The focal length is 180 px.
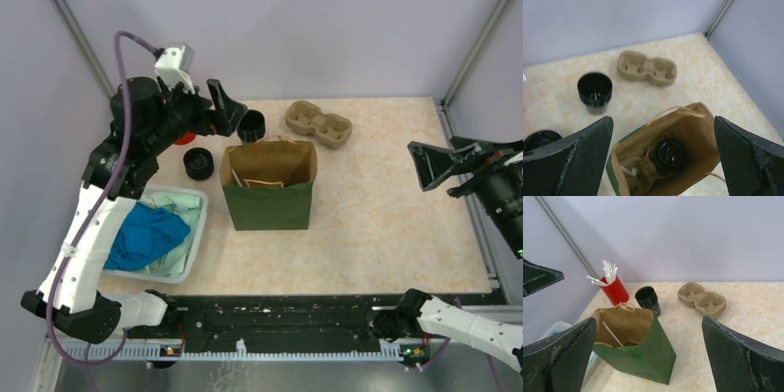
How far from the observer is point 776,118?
78.3 centimetres

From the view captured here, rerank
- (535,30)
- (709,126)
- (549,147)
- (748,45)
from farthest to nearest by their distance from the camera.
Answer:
1. (748,45)
2. (535,30)
3. (709,126)
4. (549,147)

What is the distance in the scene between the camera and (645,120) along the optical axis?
2.030 ft

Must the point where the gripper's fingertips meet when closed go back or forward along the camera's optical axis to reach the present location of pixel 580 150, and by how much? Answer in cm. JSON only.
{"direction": "back", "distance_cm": 5.5}

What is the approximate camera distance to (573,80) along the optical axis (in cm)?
62.5

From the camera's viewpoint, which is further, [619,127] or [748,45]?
[748,45]

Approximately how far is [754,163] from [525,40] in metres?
0.655

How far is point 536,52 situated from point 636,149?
450 mm

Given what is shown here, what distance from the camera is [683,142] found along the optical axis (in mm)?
499

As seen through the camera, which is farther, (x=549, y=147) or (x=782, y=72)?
(x=782, y=72)

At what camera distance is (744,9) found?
2.499 ft

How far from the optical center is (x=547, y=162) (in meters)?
0.068

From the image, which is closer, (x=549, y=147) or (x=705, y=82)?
(x=549, y=147)

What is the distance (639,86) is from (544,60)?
342 millimetres

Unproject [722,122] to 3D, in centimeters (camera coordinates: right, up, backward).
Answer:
(5.1, -1.8, -12.7)

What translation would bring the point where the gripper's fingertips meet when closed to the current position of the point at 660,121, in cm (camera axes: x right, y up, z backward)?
(0.8, -3.2, -22.8)

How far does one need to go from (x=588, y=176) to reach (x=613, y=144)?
0.469 meters

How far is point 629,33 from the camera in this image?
0.715 m

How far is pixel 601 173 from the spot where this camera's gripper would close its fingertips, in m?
0.061

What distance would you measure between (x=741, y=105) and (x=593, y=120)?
0.614 m

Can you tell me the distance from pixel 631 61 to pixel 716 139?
572 mm

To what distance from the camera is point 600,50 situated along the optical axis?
0.713 m

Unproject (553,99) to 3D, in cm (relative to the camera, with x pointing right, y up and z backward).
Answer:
(-31.8, -0.3, -57.7)

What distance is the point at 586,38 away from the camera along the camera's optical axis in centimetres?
63.3

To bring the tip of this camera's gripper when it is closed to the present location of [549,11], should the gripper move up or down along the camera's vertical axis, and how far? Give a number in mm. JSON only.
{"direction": "up", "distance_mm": 257}

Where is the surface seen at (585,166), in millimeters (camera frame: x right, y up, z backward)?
(-38, -38, -99)

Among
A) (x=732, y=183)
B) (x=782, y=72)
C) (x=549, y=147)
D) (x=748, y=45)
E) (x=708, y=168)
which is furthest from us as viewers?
(x=748, y=45)
